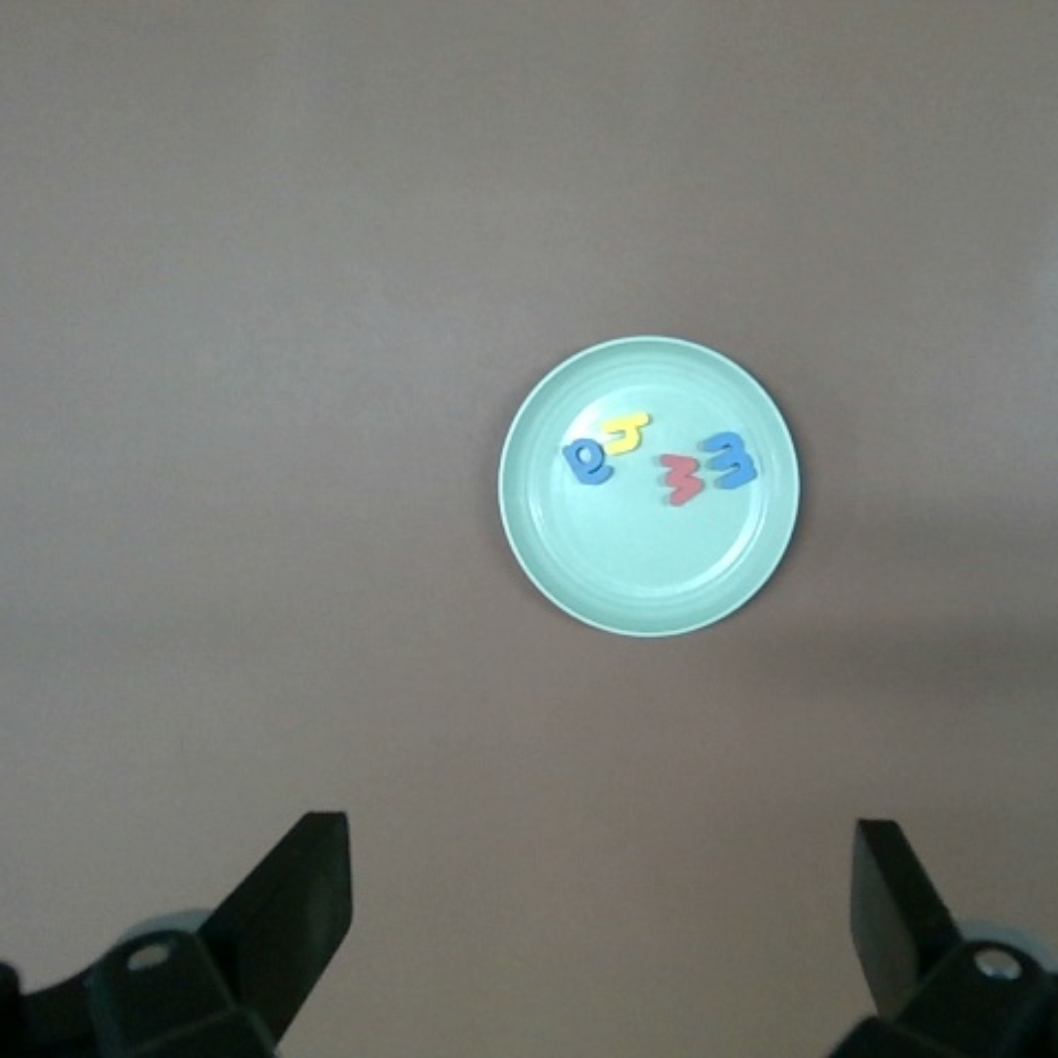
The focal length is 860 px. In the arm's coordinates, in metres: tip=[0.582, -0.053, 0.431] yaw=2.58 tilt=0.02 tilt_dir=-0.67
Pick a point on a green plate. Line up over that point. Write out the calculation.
Green plate: at (642, 552)
Where the gripper would land: (655, 575)
Error right in the picture ≈ -0.009 m
Error up in the picture ≈ 0.016 m
Picture right, in the arm's axes = (cos(yaw), sin(yaw)) = (cos(2.58), sin(2.58)) = (-0.846, 0.533)
Picture up, in the arm's axes = (-sin(yaw), cos(yaw)) = (-0.533, -0.846)
Move = error right × picture right + error up × picture up = -0.009 × (-0.846, 0.533) + 0.016 × (-0.533, -0.846) = (-0.001, -0.018) m
Target = tip + move = (0.582, -0.053) + (-0.001, -0.018) = (0.581, -0.071) m
Distance to move = √((-0.001)² + (-0.018)²) = 0.018 m
Already lined up (within 0.02 m)? 0.018 < 0.02, so yes
